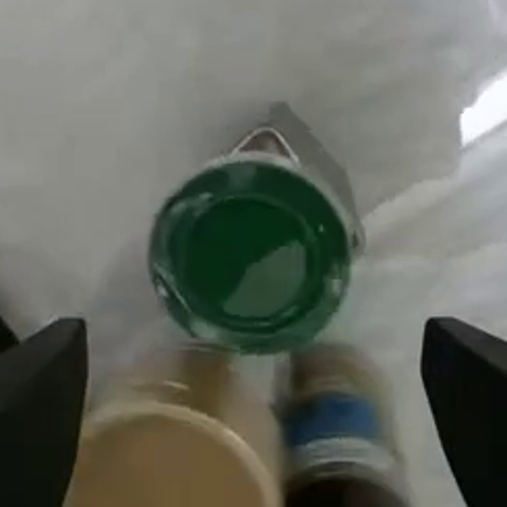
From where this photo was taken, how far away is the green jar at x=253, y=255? approximately 0.148 meters
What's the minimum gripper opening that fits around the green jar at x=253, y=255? approximately 0.046 meters
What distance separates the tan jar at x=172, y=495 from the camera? approximately 0.163 meters
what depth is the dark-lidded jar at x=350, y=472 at approximately 0.189 meters
